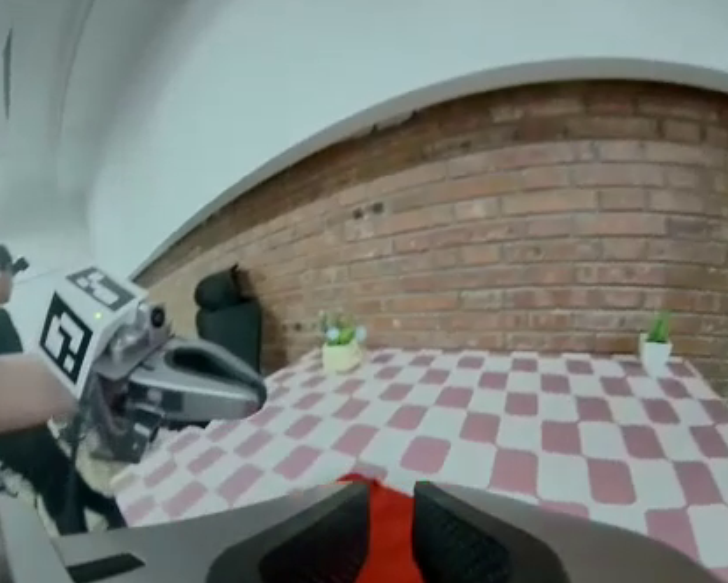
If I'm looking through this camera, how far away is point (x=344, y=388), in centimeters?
64.4 cm
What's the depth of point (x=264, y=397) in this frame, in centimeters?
20.5 cm
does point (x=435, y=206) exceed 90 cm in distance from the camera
no
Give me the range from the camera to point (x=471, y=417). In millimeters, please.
420 mm
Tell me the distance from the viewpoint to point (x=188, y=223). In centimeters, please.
123.1 cm
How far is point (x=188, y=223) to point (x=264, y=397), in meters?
1.361 m
